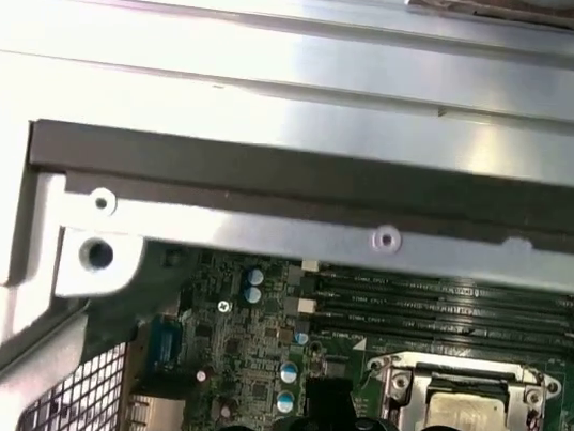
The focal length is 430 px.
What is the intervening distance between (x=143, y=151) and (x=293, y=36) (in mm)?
206

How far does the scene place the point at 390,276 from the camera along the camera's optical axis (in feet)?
0.72

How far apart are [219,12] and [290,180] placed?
219 mm

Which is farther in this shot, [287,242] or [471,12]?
[471,12]

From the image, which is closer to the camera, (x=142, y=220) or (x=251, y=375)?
(x=142, y=220)

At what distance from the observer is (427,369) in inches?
8.39

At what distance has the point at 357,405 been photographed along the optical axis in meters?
0.22

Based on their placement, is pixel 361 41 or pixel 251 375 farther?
pixel 361 41

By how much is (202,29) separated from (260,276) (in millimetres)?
150

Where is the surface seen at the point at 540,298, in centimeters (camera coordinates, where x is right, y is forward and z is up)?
(13.2, 21.5, -4.4)

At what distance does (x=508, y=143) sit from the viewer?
250 millimetres

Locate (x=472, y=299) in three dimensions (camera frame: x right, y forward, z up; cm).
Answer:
(9.7, 21.7, -4.4)

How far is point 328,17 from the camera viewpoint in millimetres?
255

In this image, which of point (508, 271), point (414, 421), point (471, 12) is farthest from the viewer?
point (471, 12)

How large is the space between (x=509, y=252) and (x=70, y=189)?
78mm

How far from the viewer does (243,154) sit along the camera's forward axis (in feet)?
0.24

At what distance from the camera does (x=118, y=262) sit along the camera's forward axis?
0.08 m

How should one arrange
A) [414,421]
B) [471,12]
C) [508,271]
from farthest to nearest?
[471,12] > [414,421] > [508,271]

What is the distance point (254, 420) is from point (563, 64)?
0.27m

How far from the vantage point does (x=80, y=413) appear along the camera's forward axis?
14.9cm

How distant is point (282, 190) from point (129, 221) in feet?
0.09

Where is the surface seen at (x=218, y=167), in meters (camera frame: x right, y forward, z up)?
(-0.012, 0.074, 0.008)

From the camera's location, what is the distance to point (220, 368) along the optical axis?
0.22 m
